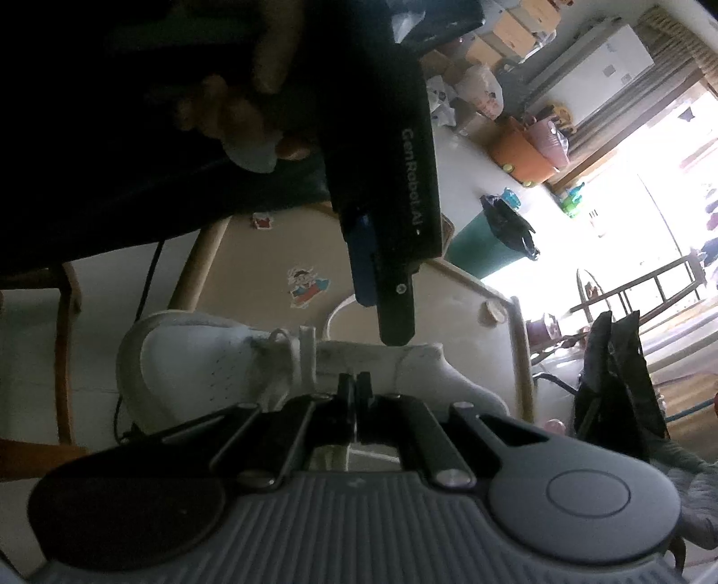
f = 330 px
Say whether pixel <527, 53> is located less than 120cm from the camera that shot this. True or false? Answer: False
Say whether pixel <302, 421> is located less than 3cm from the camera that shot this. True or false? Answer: False
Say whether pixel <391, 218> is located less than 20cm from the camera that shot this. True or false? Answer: True
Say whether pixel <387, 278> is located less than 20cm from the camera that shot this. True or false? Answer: True
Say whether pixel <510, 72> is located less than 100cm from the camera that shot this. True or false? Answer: False
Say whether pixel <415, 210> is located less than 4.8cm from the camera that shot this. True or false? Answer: False
